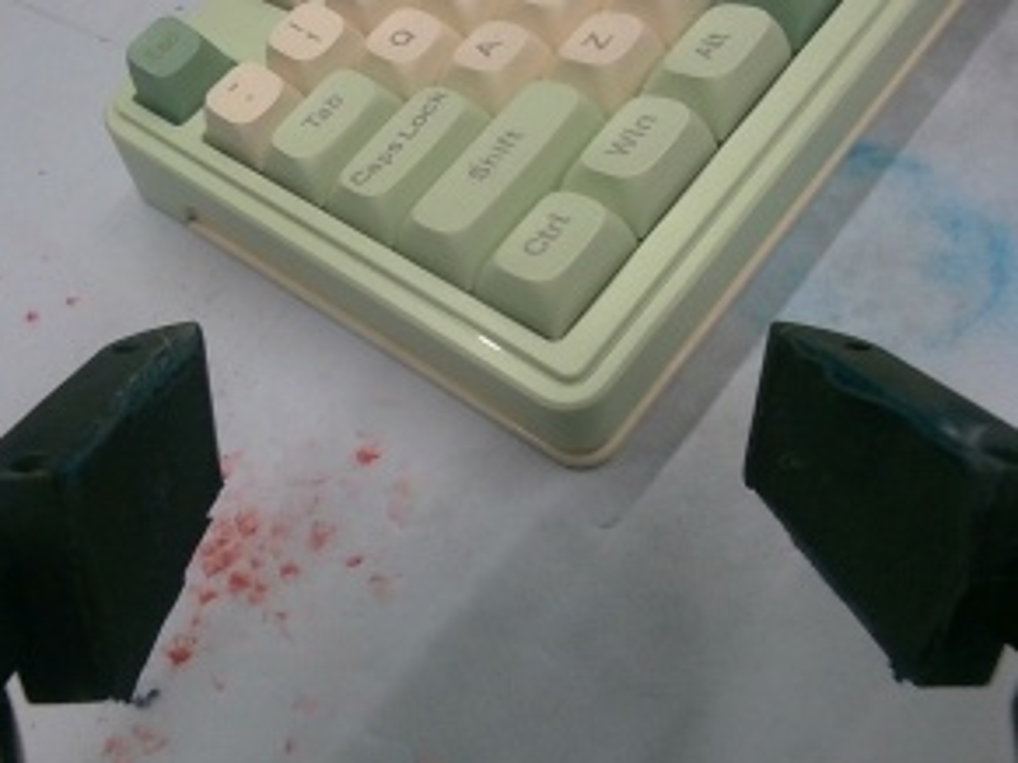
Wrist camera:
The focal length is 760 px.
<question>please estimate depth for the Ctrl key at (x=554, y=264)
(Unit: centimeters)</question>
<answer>The Ctrl key at (x=554, y=264) sits about 11.9 centimeters away.</answer>
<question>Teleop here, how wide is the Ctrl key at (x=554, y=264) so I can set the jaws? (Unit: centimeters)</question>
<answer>That'd be about 2.3 centimeters.</answer>
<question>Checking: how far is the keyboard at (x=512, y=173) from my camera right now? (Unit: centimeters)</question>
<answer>Roughly 12.9 centimeters from the viewpoint.</answer>
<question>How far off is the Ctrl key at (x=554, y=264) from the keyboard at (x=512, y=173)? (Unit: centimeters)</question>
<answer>About 2.1 centimeters, straight-line.</answer>
